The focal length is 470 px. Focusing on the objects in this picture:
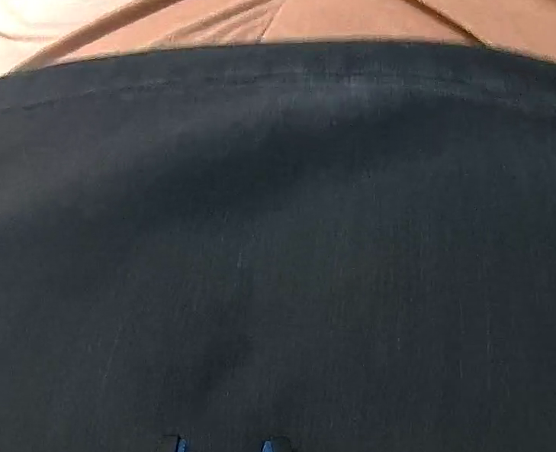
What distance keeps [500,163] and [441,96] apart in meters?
0.041

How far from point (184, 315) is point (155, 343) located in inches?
0.51

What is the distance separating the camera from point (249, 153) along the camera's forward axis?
187 millimetres

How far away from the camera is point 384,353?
136 mm

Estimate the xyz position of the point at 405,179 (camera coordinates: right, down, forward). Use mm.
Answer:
(46, -18, 174)

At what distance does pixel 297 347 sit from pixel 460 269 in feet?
0.191

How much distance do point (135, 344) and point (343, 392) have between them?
66 mm

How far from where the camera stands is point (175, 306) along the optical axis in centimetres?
15.4

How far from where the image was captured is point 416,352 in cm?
13.5

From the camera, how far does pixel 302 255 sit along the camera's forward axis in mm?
161

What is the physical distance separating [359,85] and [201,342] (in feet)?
0.415

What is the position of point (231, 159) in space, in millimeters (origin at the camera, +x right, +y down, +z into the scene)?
(-17, -25, 186)

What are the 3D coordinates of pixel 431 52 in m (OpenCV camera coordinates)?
(0.071, -0.083, 0.210)

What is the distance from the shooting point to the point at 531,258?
0.149 m

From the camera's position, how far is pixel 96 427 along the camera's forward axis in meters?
0.131

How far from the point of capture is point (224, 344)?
0.144 metres

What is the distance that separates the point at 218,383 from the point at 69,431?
0.050 meters

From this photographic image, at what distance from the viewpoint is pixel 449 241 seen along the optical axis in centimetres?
15.7
